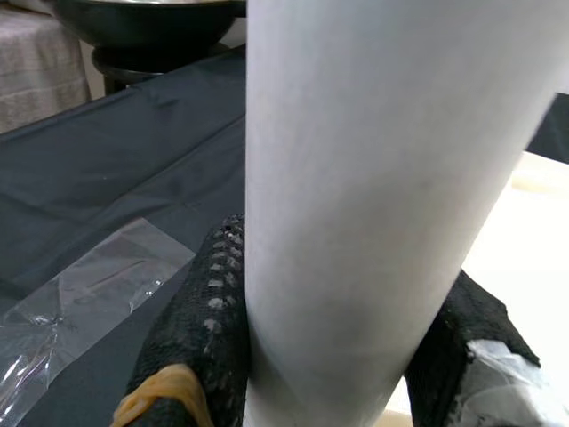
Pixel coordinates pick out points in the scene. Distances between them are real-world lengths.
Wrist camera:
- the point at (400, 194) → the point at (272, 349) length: 3.3 cm
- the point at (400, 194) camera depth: 5.1 cm
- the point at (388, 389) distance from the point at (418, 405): 0.6 cm
